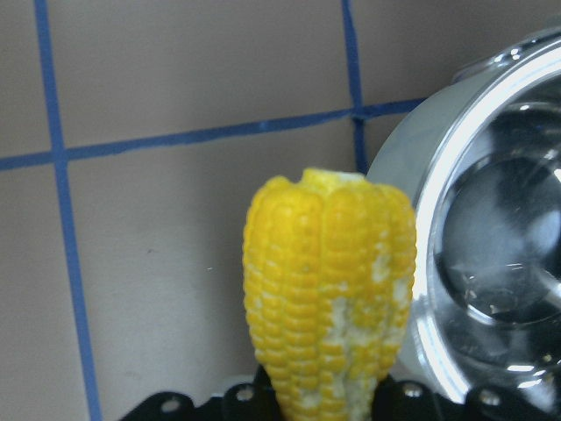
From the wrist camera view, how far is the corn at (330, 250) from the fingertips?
About 0.078 metres from the corn at (330, 250).
